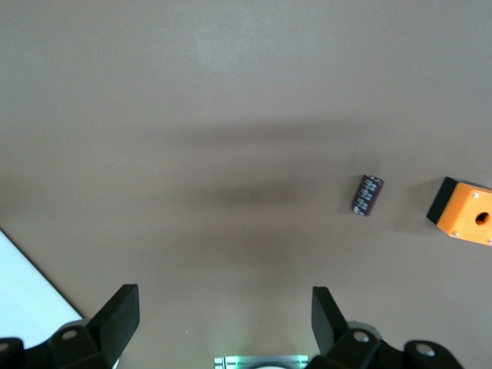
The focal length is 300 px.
**What lateral offset do the fingertips have to make up to be aligned with the orange cube at pixel x=463, y=211?**
right by 32.7 cm

**Estimate how much forward motion is left before the fingertips come level with the orange cube at pixel x=463, y=211.**
26.2 cm

